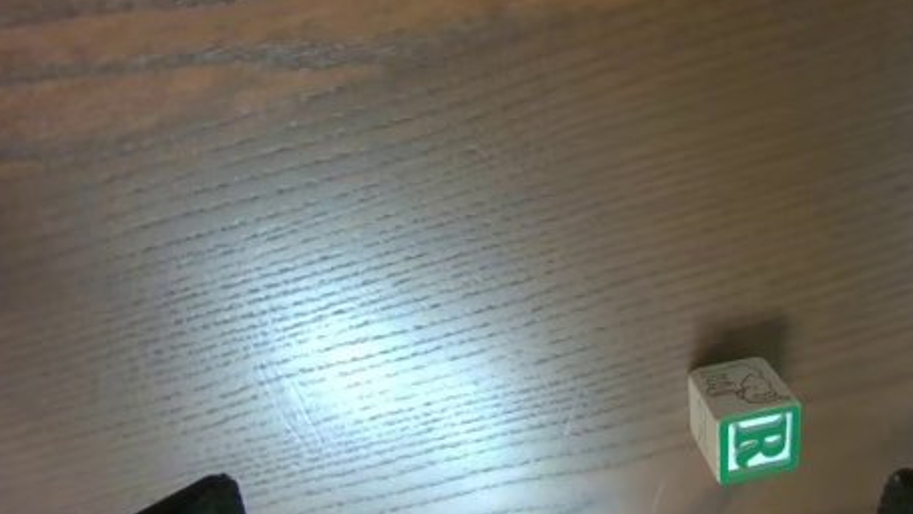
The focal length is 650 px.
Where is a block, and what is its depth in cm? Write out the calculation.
Position in the image: (745, 408)
Endpoints: (735, 362), (757, 477)
Span in the image = sqrt((757 - 735)**2 + (477 - 362)**2) = 117 px
Actual span ~ 4.1 cm
Depth = focal length * actual span / span in the image = 650 * 4.1 / 117 = 22.8 cm
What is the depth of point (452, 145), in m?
0.20
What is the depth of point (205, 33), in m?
0.17
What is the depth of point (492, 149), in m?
0.20
